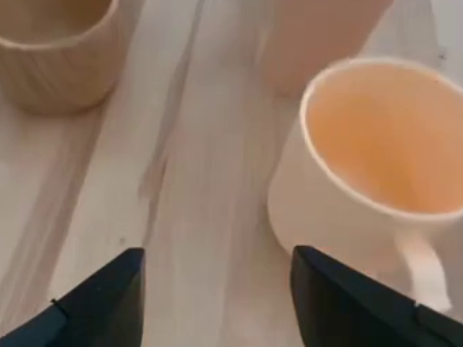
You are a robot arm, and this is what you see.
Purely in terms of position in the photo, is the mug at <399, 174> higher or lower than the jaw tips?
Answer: Higher.
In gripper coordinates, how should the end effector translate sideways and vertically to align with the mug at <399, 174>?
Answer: Right: 11.0 cm; down: 2.1 cm.
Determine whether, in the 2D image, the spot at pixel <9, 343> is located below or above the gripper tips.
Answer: Below.
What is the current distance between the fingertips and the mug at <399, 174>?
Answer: 17.2 cm.
